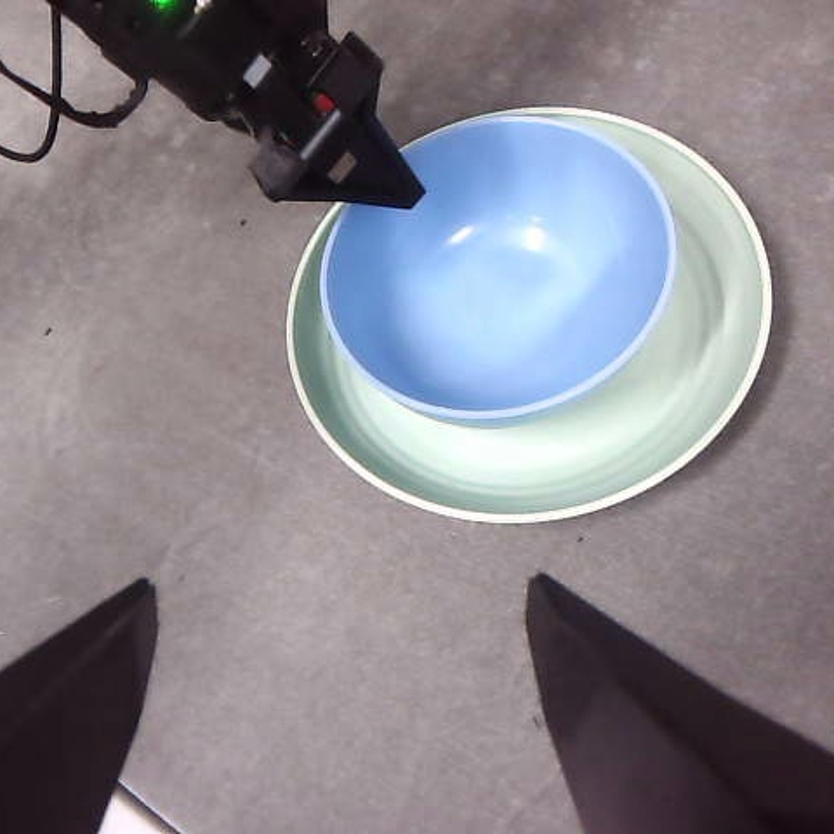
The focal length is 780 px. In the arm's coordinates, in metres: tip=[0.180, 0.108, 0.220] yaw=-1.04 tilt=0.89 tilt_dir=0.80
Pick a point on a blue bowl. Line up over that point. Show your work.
Blue bowl: at (490, 303)
Going straight down, the gripper lands at: (505, 729)
Error right in the picture ≈ 0.012 m
Error up in the picture ≈ 0.182 m
Picture right, in the arm's axes = (cos(yaw), sin(yaw)) = (cos(-1.04), sin(-1.04)) = (0.506, -0.862)
Picture up, in the arm's axes = (-sin(yaw), cos(yaw)) = (0.862, 0.506)
Move = error right * picture right + error up * picture up = 0.012 * (0.506, -0.862) + 0.182 * (0.862, 0.506) = (0.163, 0.082) m
Target = tip + move = (0.180, 0.108) + (0.163, 0.082) = (0.343, 0.190) m
Length of the move = sqrt(0.163^2 + 0.082^2) = 0.182 m
Already lined up (within 0.02 m)? 0.182 >= 0.02, so no
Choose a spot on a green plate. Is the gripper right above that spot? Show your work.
Green plate: at (591, 452)
Going straight down, the gripper lands at: (505, 729)
Error right in the picture ≈ 0.045 m
Error up in the picture ≈ 0.103 m
Picture right, in the arm's axes = (cos(yaw), sin(yaw)) = (cos(-1.04), sin(-1.04)) = (0.506, -0.862)
Picture up, in the arm's axes = (-sin(yaw), cos(yaw)) = (0.862, 0.506)
Move = error right * picture right + error up * picture up = 0.045 * (0.506, -0.862) + 0.103 * (0.862, 0.506) = (0.112, 0.013) m
Target = tip + move = (0.180, 0.108) + (0.112, 0.013) = (0.292, 0.121) m
Length of the move = sqrt(0.112^2 + 0.013^2) = 0.113 m
Lined up (within 0.02 m)? 0.113 >= 0.02, so no
